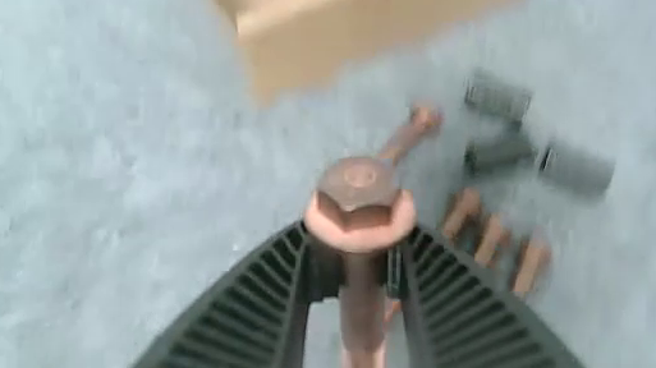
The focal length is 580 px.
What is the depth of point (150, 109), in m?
0.321
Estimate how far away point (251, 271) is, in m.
0.102
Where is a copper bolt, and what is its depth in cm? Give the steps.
Location: (533, 254)
Endpoints: (527, 294), (537, 239)
Span in pixels = √((537 - 527)² + (294 - 239)²) = 56 px
True span ≈ 2.6 cm
Distance from the camera = focal length · true span / span in pixels = 580 · 2.6 / 56 = 26.9 cm
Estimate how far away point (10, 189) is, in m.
0.294
